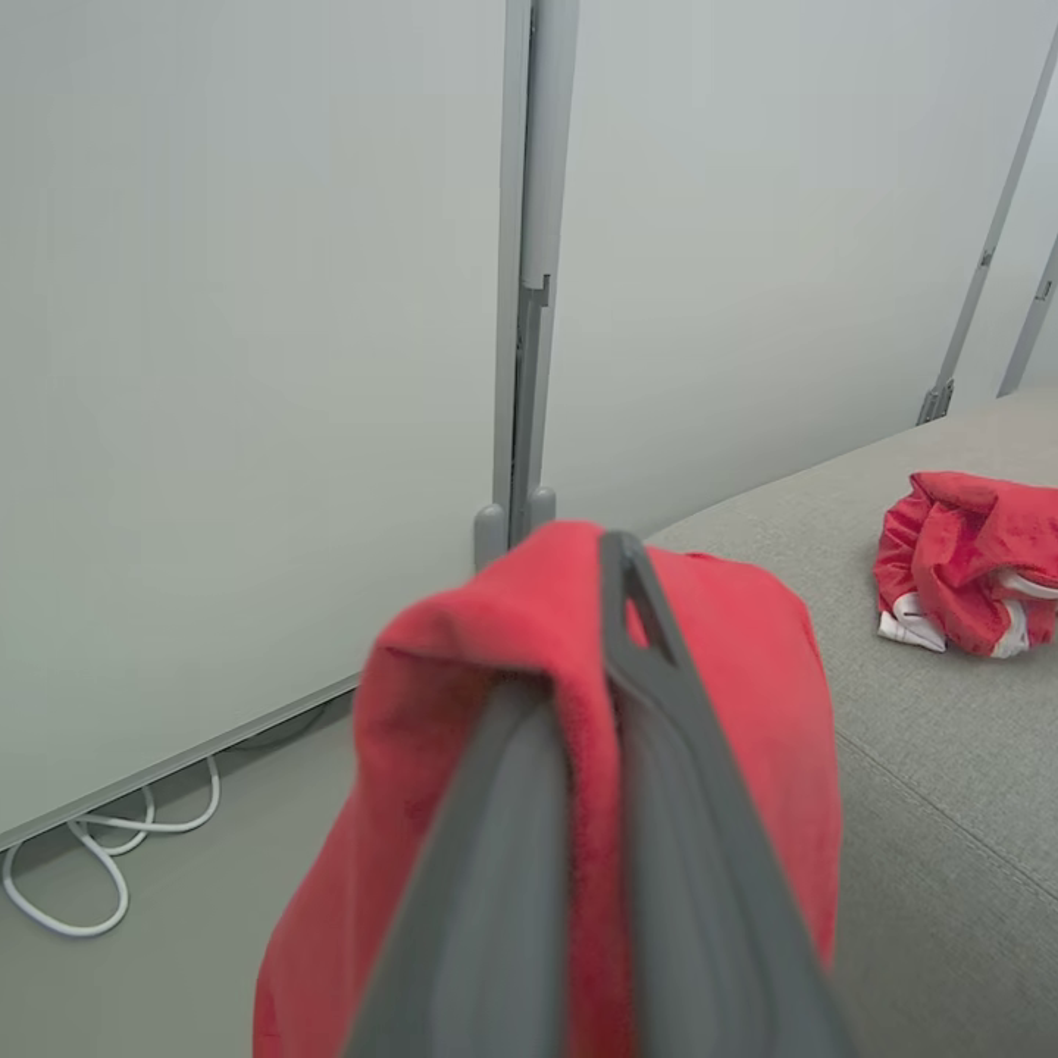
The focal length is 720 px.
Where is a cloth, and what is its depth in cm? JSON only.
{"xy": [999, 553], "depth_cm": 44.3}
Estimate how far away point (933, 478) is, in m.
0.530
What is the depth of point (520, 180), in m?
0.670
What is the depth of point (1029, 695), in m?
0.448
